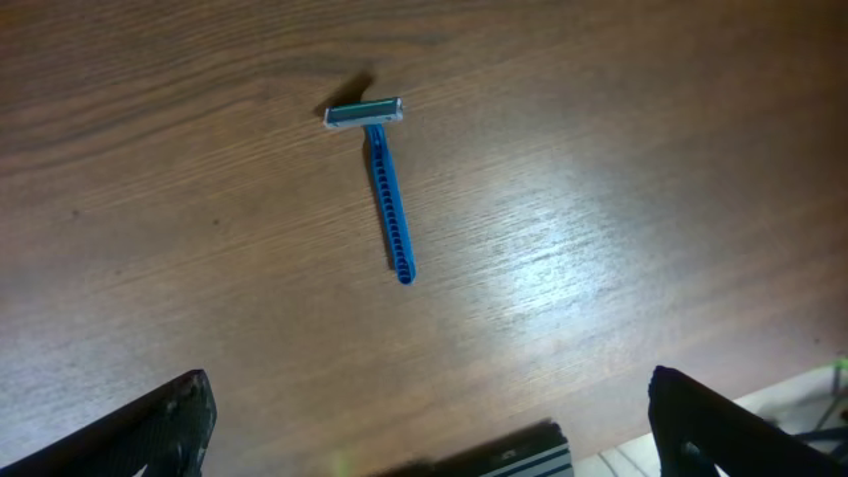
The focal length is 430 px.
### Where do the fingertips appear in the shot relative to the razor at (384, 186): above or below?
Below.

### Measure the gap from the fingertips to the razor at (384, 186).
About 17.1 cm.

